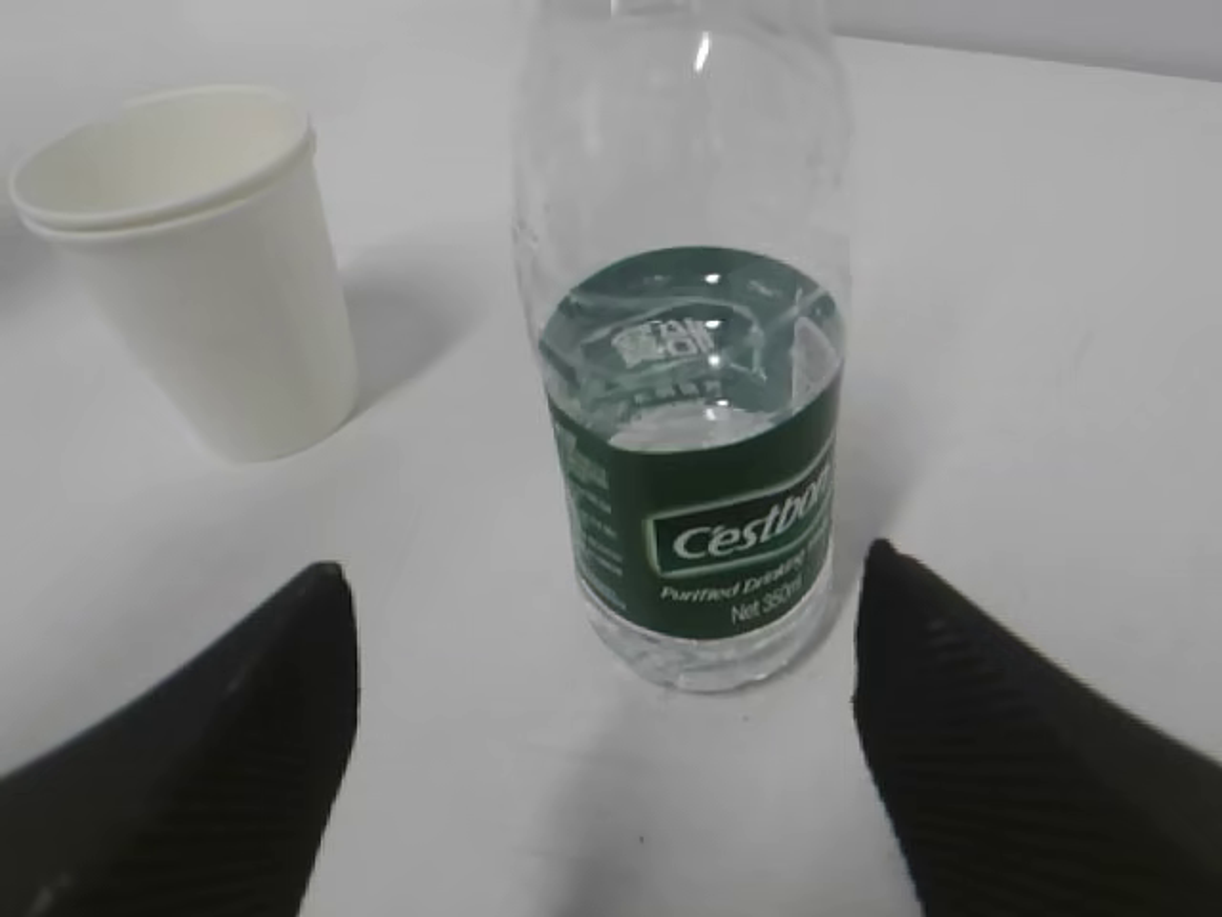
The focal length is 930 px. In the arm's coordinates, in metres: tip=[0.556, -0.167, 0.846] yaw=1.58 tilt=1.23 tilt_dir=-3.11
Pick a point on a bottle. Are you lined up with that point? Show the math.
Bottle: at (690, 381)
Spot straight below the gripper: (635, 869)
Gap right in the image ≈ 0.014 m
Gap up in the image ≈ 0.039 m
Image right, in the arm's axes = (cos(yaw), sin(yaw)) = (cos(1.58), sin(1.58)) = (-0.009, 1.000)
Image up, in the arm's axes = (-sin(yaw), cos(yaw)) = (-1.000, -0.009)
Move = gap right * image right + gap up * image up = 0.014 * (-0.009, 1.000) + 0.039 * (-1.000, -0.009) = (-0.039, 0.014) m
Target = tip + move = (0.556, -0.167) + (-0.039, 0.014) = (0.517, -0.153) m
Distance to move = sqrt((-0.039)^2 + 0.014^2) = 0.041 m
Lined up (within 0.02 m)? 0.041 >= 0.02, so no
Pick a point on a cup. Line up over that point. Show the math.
Cup: at (193, 266)
Spot straight below the gripper: (635, 869)
Gap right in the image ≈ -0.099 m
Gap up in the image ≈ 0.122 m
Image right, in the arm's axes = (cos(yaw), sin(yaw)) = (cos(1.58), sin(1.58)) = (-0.009, 1.000)
Image up, in the arm's axes = (-sin(yaw), cos(yaw)) = (-1.000, -0.009)
Move = gap right * image right + gap up * image up = -0.099 * (-0.009, 1.000) + 0.122 * (-1.000, -0.009) = (-0.121, -0.100) m
Target = tip + move = (0.556, -0.167) + (-0.121, -0.100) = (0.435, -0.267) m
Distance to move = sqrt((-0.121)^2 + (-0.100)^2) = 0.157 m
Lined up before the move (within 0.02 m)? 0.157 >= 0.02, so no
